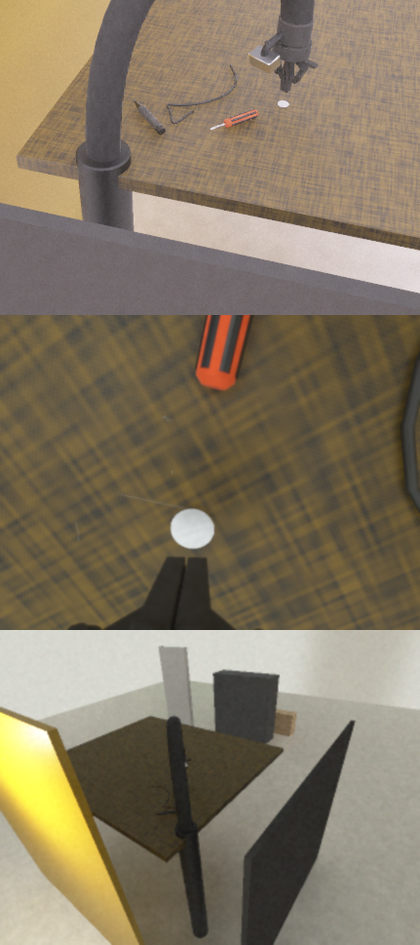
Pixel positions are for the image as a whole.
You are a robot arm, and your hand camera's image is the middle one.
fingertips → the coin = 1.2 inches
